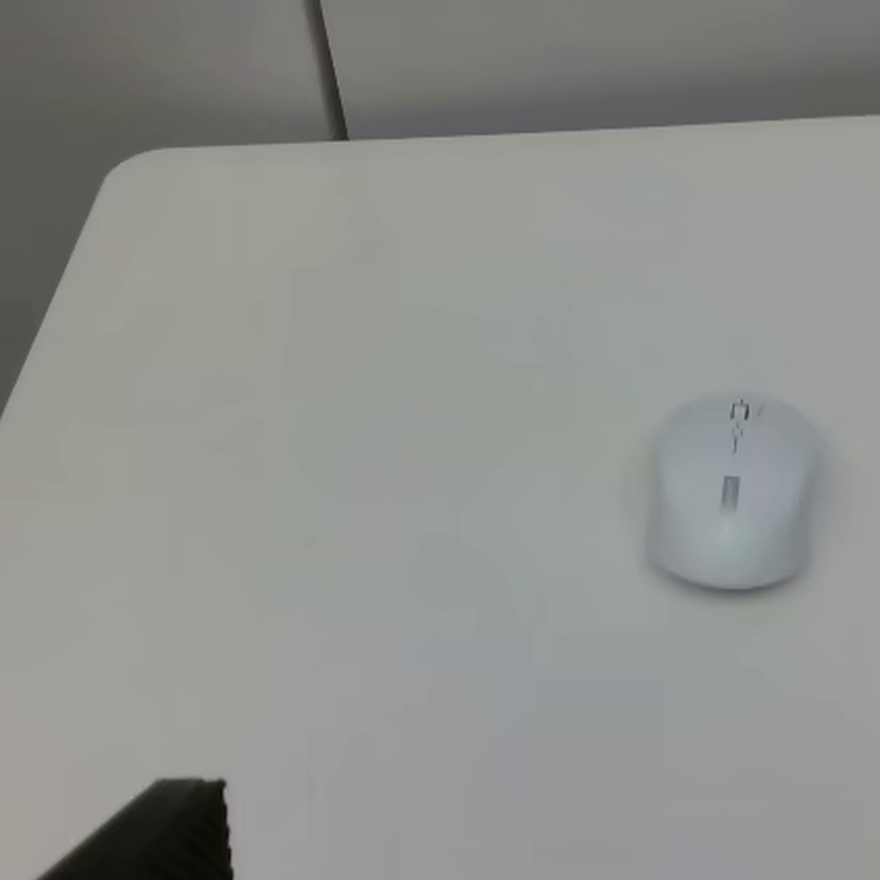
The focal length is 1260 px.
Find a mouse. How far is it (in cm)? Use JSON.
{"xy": [737, 456], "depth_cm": 48.9}
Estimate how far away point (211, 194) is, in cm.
65.5
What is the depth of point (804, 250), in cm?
59.9
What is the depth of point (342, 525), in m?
0.501
